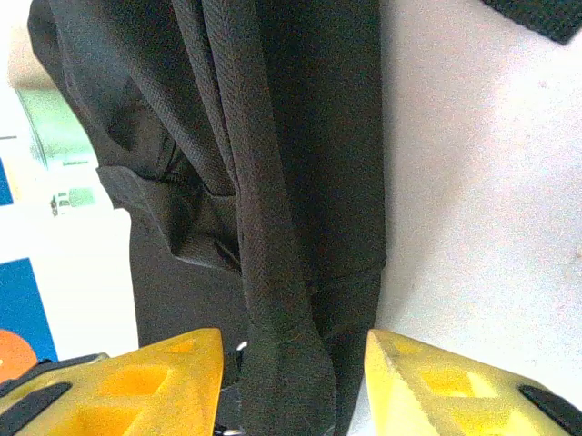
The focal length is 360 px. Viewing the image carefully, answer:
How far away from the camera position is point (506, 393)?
61 millimetres

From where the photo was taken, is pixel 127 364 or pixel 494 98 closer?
pixel 127 364

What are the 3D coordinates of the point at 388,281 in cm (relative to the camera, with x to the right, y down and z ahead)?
(4.1, 2.6, 14.8)

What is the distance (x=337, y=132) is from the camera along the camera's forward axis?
0.398 feet

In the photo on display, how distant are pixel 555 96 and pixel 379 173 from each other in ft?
0.177

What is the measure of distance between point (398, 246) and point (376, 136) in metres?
0.045

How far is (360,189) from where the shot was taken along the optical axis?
12.8 cm

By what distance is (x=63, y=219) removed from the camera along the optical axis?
0.514 metres

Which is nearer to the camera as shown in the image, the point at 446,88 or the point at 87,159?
the point at 446,88

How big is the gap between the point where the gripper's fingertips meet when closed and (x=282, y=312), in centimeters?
1.6

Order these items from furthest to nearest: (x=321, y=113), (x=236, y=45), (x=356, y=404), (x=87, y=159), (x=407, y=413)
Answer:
(x=87, y=159), (x=356, y=404), (x=321, y=113), (x=236, y=45), (x=407, y=413)

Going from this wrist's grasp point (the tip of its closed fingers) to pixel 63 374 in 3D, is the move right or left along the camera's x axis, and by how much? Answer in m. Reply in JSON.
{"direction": "left", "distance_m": 0.045}

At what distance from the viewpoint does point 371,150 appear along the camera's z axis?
0.409 ft

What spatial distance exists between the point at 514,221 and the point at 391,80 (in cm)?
6.2

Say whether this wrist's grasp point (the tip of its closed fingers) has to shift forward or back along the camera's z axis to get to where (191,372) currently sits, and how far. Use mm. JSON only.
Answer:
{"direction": "back", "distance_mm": 25}

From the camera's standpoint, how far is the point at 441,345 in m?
0.135

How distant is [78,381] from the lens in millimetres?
64

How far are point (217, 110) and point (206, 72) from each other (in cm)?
1.1

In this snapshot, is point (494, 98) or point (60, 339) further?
point (60, 339)

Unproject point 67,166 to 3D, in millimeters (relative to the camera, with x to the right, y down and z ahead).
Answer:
(-302, -70, 483)

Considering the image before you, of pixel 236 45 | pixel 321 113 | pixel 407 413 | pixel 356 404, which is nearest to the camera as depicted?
pixel 407 413

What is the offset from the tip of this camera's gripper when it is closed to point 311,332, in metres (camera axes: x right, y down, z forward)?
(0.006, 0.004, 0.023)

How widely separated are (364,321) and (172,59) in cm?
12.8

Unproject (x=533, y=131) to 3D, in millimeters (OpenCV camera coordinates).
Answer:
(66, -24, 96)

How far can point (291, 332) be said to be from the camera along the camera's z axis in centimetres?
11.2

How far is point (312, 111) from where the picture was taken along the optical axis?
11.9 cm

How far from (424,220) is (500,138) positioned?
3.7 cm
